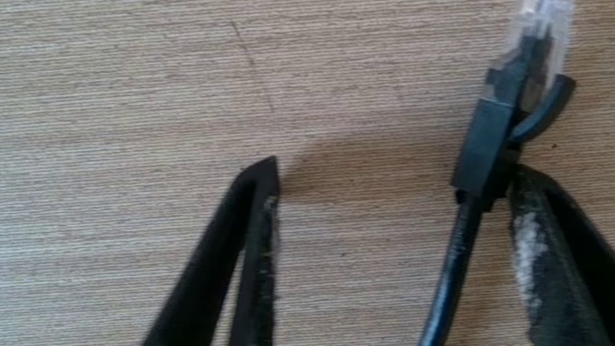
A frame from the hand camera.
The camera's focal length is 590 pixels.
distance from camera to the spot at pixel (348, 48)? 0.13 m
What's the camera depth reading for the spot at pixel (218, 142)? 0.14 m
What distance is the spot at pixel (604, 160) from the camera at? 0.13 m
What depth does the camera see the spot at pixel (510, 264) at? 0.14 m
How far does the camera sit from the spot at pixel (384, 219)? 0.14 m
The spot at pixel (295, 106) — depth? 0.14 m
